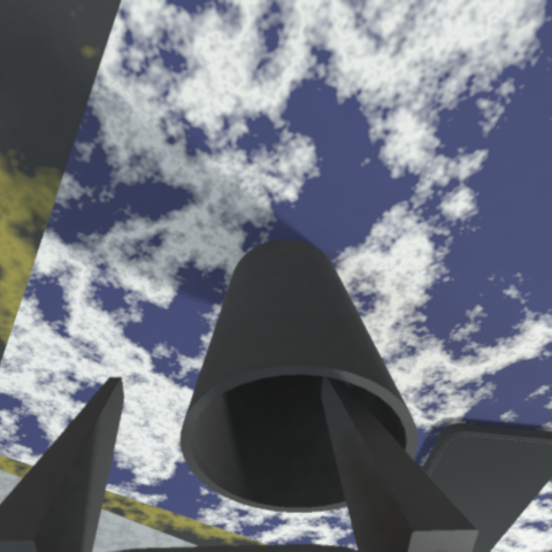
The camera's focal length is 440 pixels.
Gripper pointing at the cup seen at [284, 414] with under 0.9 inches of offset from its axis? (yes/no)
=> no
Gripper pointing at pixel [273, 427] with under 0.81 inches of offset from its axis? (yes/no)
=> no
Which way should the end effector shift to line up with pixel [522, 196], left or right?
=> right
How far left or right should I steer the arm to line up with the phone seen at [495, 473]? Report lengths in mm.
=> 151 millimeters to the right
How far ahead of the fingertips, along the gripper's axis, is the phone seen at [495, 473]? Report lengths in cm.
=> 5.8 centimeters
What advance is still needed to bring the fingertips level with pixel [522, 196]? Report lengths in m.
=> 0.042 meters
